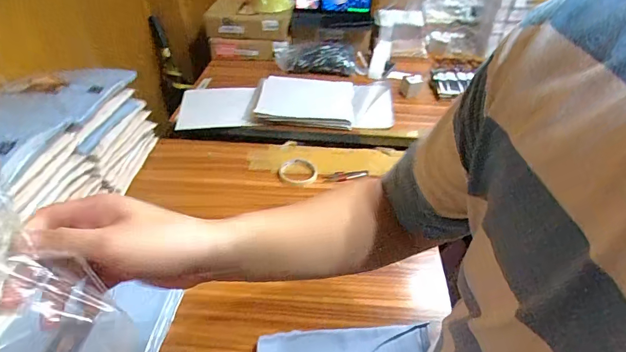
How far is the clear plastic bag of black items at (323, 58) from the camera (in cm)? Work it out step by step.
Edges: (274, 55), (356, 59)
Physical size ≈ 26.5 cm
Apparent size = sqrt((356 - 274)^2 + (59 - 55)^2) = 82 px
Focal length ≈ 380 px
Distance from the camera = focal length * physical size / apparent size = 380 * 26.5 / 82 = 122.8 cm
